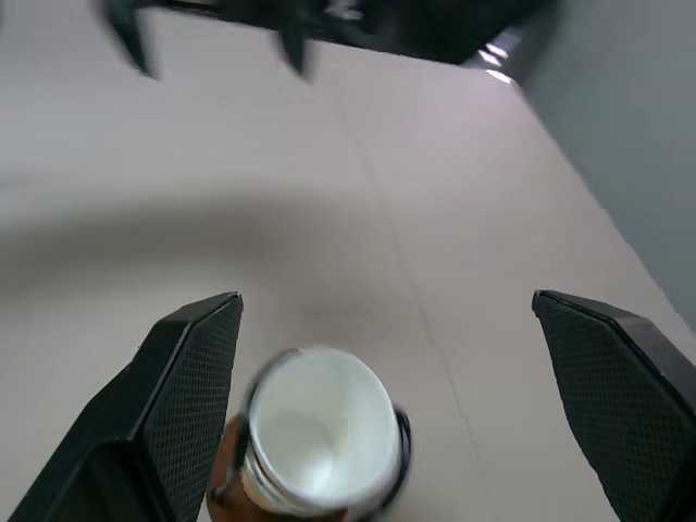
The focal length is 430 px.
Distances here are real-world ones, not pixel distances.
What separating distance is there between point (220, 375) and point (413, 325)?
34.6 centimetres

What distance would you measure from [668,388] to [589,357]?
0.059ft

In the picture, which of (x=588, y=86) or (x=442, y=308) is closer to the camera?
(x=442, y=308)

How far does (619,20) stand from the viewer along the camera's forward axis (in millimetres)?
869

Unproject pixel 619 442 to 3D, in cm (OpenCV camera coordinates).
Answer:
(4.6, 3.0, 7.1)

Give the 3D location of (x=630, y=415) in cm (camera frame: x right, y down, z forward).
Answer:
(4.6, 2.5, 6.8)

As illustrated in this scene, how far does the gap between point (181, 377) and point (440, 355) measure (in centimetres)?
36.6

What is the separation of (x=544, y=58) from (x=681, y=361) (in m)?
1.09

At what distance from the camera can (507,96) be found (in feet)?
2.80

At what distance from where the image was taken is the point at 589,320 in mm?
79

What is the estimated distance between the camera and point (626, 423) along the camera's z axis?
6.9 centimetres

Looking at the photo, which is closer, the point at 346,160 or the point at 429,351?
the point at 429,351

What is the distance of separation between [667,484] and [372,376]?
189 millimetres

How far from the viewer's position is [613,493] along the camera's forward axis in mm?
72

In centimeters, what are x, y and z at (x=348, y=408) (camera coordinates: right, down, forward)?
(0.3, 8.6, 25.1)

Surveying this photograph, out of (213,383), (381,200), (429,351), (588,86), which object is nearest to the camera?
(213,383)

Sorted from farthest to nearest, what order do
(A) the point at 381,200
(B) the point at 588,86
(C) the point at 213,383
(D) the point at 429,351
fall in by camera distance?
(B) the point at 588,86 → (A) the point at 381,200 → (D) the point at 429,351 → (C) the point at 213,383

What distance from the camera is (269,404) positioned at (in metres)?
0.21

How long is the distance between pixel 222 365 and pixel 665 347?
80 millimetres

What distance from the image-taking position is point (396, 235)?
0.48 meters

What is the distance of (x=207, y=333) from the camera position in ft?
0.26

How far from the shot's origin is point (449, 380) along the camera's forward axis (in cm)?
39.2

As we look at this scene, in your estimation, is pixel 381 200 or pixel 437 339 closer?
pixel 437 339
